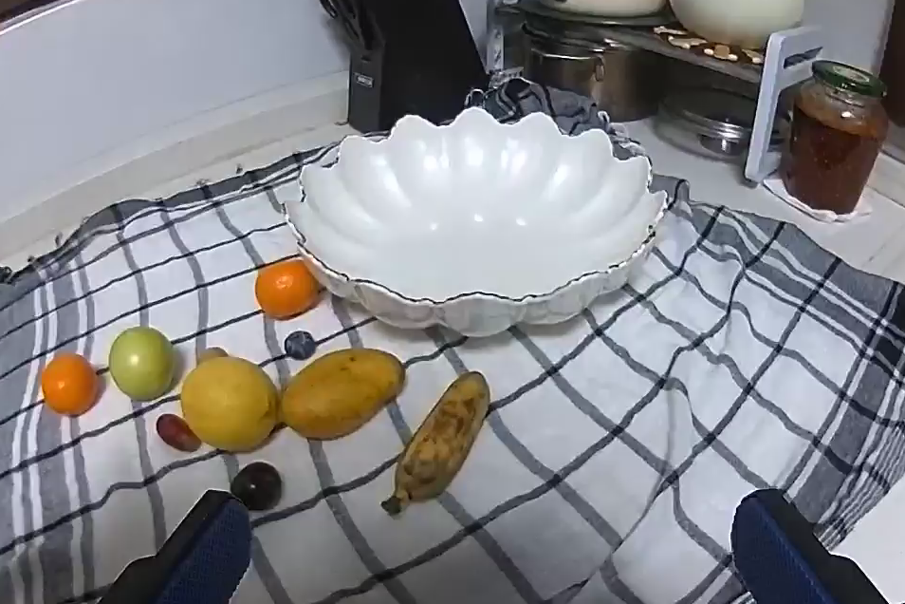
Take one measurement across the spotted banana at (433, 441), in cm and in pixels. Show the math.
Actual size ≈ 3.0 cm
Edges: (416, 431), (464, 461)
Size in the image = √((464 − 416)² + (461 − 431)²) = 57 px
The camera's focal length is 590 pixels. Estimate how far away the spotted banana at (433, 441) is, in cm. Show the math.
Depth = focal length × actual size ÷ size in the image = 590 × 3.0 ÷ 57 = 31.1 cm
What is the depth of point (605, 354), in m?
0.385
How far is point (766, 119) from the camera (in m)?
0.505
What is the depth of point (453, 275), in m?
0.446
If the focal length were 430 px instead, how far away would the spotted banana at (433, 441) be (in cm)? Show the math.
Depth = focal length × actual size ÷ size in the image = 430 × 3.0 ÷ 57 = 22.6 cm
